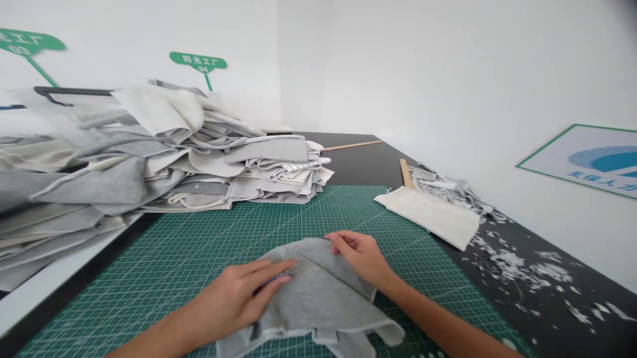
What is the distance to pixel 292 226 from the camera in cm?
34.8

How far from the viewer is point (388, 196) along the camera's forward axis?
1.490ft

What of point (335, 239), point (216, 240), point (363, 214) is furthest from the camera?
point (363, 214)

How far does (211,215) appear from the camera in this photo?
0.364m

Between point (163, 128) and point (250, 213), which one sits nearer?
point (163, 128)

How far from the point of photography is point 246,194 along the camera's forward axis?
0.387m

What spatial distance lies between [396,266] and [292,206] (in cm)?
27.3

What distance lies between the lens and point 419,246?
1.079 feet

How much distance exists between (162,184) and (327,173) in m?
0.403

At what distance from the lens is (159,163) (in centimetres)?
32.0

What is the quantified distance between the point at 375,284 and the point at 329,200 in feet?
0.828

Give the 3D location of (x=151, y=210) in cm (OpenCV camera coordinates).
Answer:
(-38.3, 10.1, 35.6)

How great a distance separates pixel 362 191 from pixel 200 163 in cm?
44.4

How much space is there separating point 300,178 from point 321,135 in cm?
81.2

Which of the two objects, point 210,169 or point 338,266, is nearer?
point 338,266

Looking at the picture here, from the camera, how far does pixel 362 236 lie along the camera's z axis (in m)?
0.259

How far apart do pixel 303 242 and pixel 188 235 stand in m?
0.243

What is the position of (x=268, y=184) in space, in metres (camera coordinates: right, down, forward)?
(-0.116, 0.021, 0.378)

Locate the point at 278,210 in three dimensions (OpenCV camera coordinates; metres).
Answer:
(-0.094, 0.112, 0.391)

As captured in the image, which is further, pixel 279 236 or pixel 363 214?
pixel 363 214

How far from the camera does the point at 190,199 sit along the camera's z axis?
0.362 meters

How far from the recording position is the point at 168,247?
0.291 metres

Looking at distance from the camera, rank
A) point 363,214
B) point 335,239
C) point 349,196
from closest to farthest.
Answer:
point 335,239
point 363,214
point 349,196
